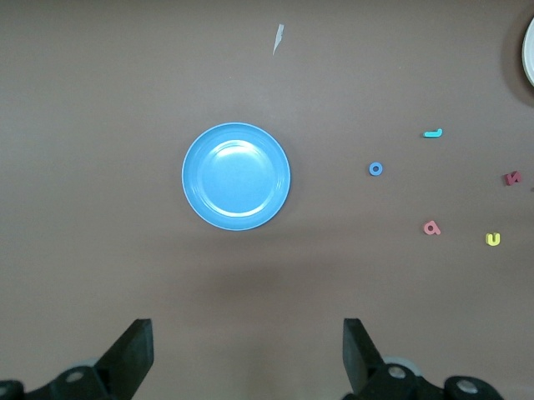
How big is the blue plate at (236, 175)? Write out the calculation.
Actual span ≈ 19.9 cm
Edges: (236, 122), (236, 230)
Span in pixels = 230 - 122 = 108 px
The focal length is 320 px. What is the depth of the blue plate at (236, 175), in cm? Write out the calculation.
Depth = focal length · actual span / span in pixels = 320 · 19.9 / 108 = 59.0 cm
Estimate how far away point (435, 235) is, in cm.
63.1
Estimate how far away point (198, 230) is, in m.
0.629
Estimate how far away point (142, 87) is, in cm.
59.0
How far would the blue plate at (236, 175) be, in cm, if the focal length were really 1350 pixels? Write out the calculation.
Depth = focal length · actual span / span in pixels = 1350 · 19.9 / 108 = 248.7 cm
